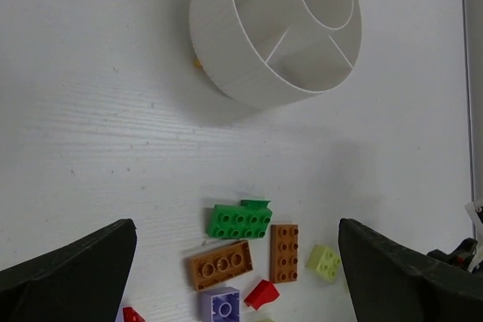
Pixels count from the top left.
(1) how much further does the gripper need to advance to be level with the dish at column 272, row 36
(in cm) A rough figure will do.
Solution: around 19cm
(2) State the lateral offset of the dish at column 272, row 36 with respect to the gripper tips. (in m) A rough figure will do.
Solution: 0.03m to the right
